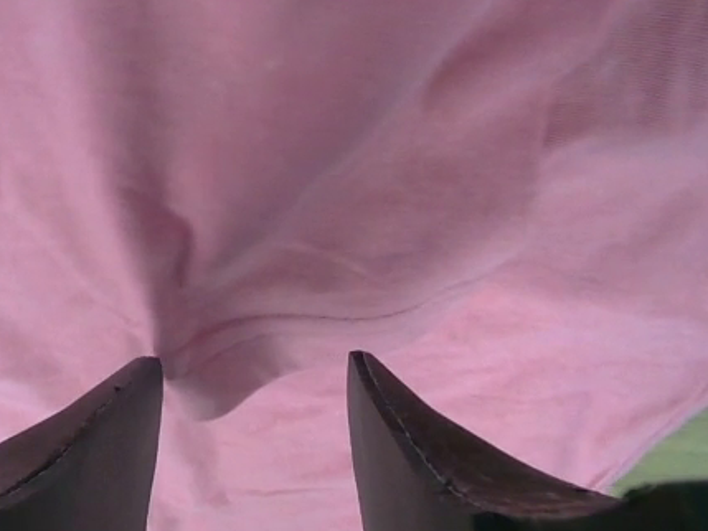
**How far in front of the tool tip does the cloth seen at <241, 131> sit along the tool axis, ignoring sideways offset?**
5.8 centimetres.

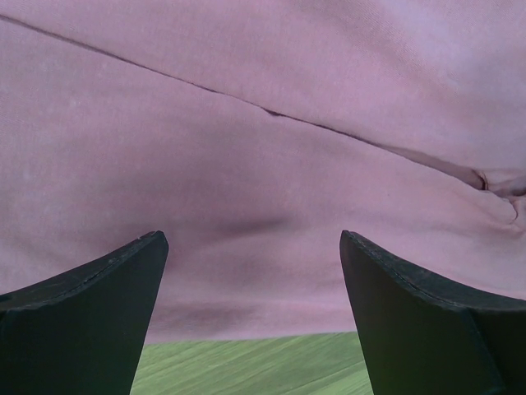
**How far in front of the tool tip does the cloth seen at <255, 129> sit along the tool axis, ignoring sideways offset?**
4.7 centimetres.

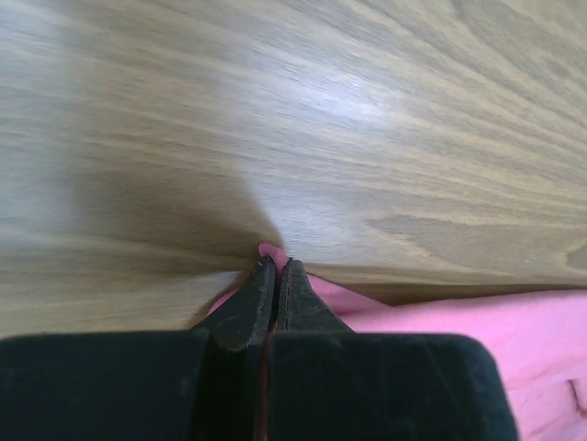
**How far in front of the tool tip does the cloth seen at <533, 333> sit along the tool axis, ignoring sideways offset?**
2.4 centimetres.

